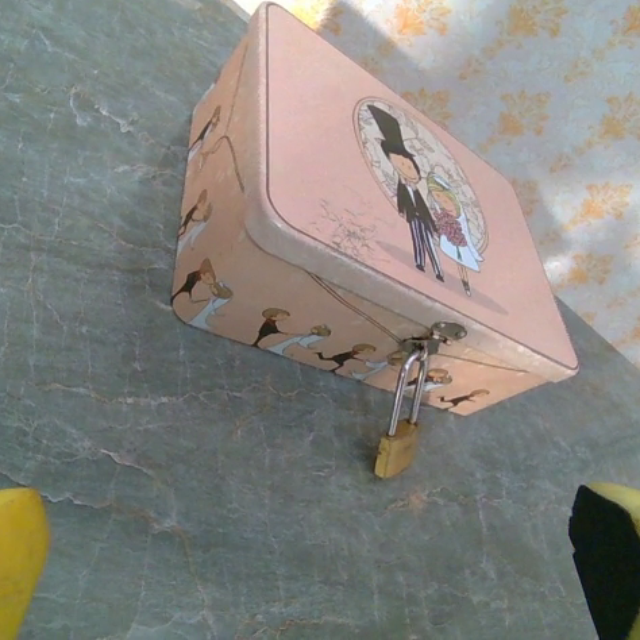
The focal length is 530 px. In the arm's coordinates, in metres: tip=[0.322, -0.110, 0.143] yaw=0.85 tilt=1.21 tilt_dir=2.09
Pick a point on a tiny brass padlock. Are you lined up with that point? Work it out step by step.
Tiny brass padlock: at (396, 451)
Spot straight below the gripper: (52, 604)
Error right in the picture ≈ 0.154 m
Error up in the picture ≈ 0.086 m
Picture right, in the arm's axes = (cos(yaw), sin(yaw)) = (cos(0.85), sin(0.85)) = (0.660, 0.751)
Picture up, in the arm's axes = (-sin(yaw), cos(yaw)) = (-0.751, 0.660)
Move = error right × picture right + error up × picture up = 0.154 × (0.660, 0.751) + 0.086 × (-0.751, 0.660) = (0.037, 0.172) m
Goal = tip + move = (0.322, -0.110) + (0.037, 0.172) = (0.359, 0.062) m
Distance to move = √(0.037² + 0.172²) = 0.176 m
Lined up (within 0.02 m)? 0.176 ≥ 0.02, so no
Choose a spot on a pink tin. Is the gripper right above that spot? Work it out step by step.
Pink tin: at (346, 228)
Spot straight below the gripper: (52, 604)
Error right in the picture ≈ 0.060 m
Error up in the picture ≈ 0.144 m
Picture right, in the arm's axes = (cos(yaw), sin(yaw)) = (cos(0.85), sin(0.85)) = (0.660, 0.751)
Picture up, in the arm's axes = (-sin(yaw), cos(yaw)) = (-0.751, 0.660)
Move = error right × picture right + error up × picture up = 0.060 × (0.660, 0.751) + 0.144 × (-0.751, 0.660) = (-0.069, 0.140) m
Goal = tip + move = (0.322, -0.110) + (-0.069, 0.140) = (0.253, 0.030) m
Distance to move = √((-0.069)² + 0.140²) = 0.156 m
Lined up (within 0.02 m)? 0.156 ≥ 0.02, so no
